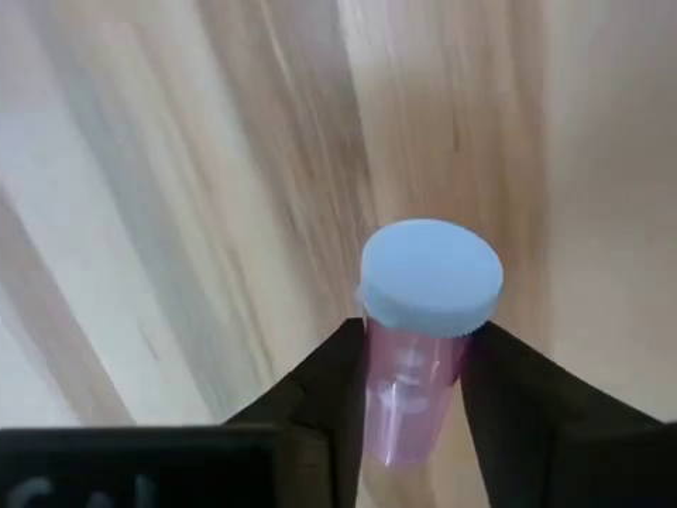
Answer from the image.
- How distant is the cap located at (432, 274) from the spot at pixel (37, 52)? I need it in cm. Format: JSON
- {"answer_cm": 12.4}
- depth check: the pink medicine bottle located at (412, 402) vs the spot at pixel (248, 383), which is farther
Format: JSON
- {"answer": "spot at pixel (248, 383)"}
- is the cap located at (432, 274) further away than 5 centimetres from cam
Format: JSON
- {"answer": true}
- Say the depth of the spot at pixel (303, 411). I need it in cm. Format: JSON
- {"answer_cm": 6.3}
